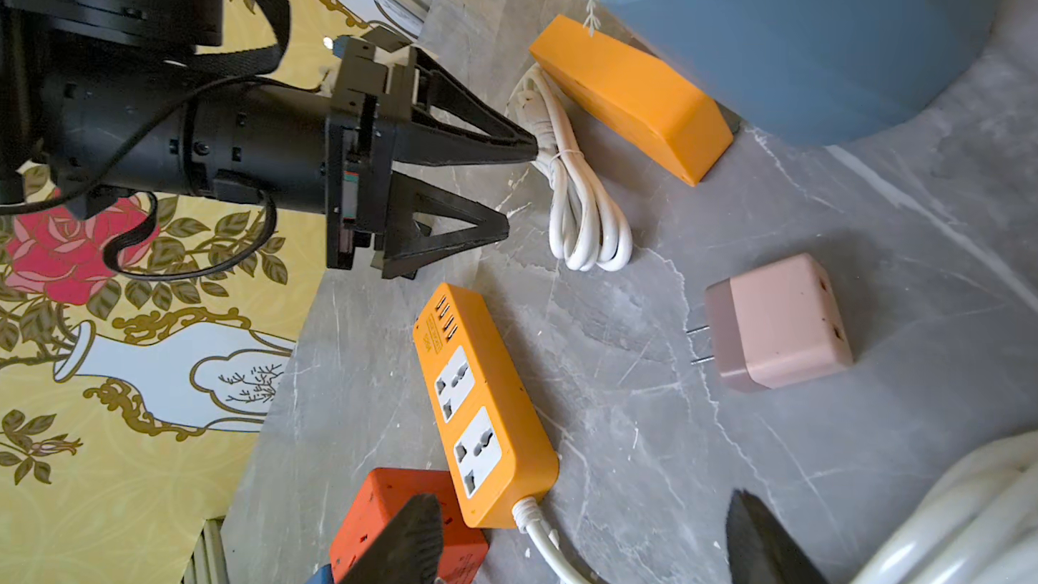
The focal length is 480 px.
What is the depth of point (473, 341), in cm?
31.2
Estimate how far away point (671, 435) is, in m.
0.226
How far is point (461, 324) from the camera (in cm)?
32.1
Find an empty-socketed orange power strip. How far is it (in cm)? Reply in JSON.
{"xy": [503, 461], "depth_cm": 25.2}
